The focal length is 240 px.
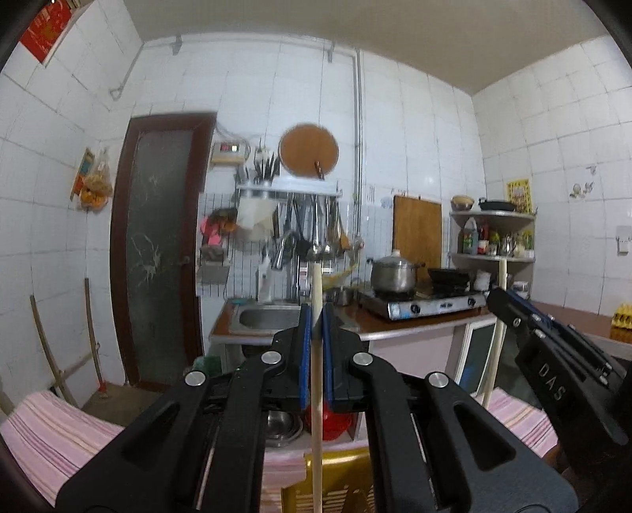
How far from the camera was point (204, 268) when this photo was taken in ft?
4.24

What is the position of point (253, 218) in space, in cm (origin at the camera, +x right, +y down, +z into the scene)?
(-31.3, -16.7, 119.2)

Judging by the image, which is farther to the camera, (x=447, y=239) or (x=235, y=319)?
(x=447, y=239)

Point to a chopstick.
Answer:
[316, 395]

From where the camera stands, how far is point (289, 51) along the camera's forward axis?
134.7cm

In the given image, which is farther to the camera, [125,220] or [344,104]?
[344,104]

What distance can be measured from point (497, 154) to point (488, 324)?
1.54m

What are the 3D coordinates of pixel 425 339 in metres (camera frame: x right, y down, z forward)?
(0.527, 0.425, 1.036)

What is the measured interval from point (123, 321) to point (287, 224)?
127.6 centimetres

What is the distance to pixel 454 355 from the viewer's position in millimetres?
1088

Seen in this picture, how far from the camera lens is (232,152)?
127.3cm

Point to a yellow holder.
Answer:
(340, 485)

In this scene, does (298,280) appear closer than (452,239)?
Yes

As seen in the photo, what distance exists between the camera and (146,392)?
1.18 metres

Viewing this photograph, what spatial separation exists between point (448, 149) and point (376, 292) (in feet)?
4.63

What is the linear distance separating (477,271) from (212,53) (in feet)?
8.63

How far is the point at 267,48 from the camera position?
51.46 inches

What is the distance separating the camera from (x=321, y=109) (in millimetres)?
1422

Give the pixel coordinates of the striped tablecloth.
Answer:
(51, 434)

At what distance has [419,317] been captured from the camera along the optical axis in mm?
1066
